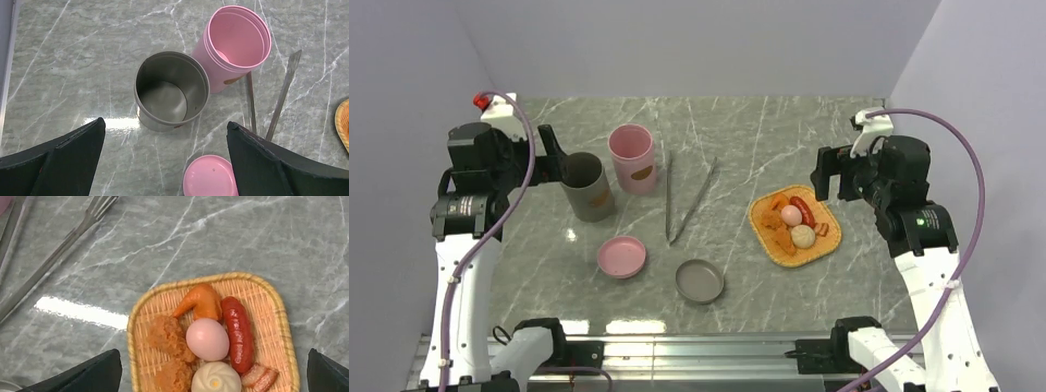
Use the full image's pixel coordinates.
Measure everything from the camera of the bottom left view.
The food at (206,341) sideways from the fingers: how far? Best guess: 0.6 inches left.
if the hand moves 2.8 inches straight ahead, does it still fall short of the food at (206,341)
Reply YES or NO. YES
